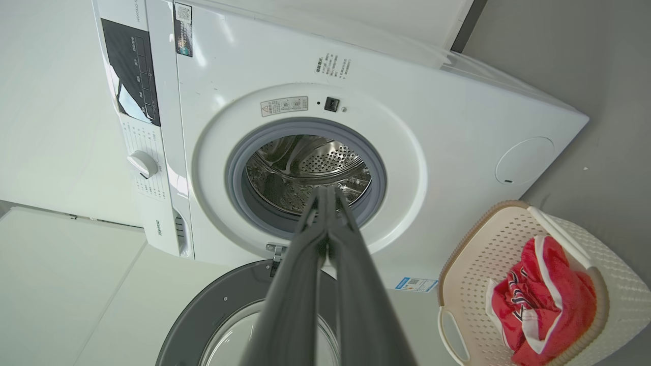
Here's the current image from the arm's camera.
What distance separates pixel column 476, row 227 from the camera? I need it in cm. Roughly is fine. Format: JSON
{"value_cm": 49}
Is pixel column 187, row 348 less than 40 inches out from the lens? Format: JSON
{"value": true}
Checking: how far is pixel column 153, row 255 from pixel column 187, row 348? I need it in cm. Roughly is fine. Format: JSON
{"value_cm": 104}
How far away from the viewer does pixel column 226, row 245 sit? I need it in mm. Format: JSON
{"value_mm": 642}
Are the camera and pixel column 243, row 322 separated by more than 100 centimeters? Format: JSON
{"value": false}
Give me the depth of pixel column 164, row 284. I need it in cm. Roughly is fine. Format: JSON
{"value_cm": 125}
